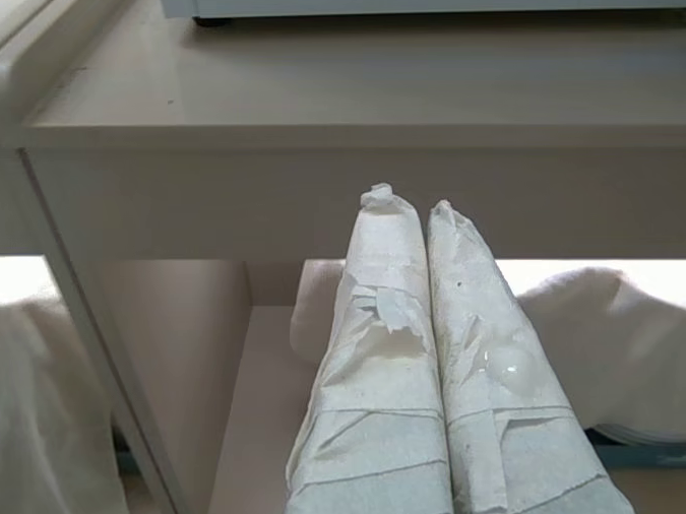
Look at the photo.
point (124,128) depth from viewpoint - 35.9 centimetres.
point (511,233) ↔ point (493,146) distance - 6.9 centimetres.
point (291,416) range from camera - 79.8 centimetres.
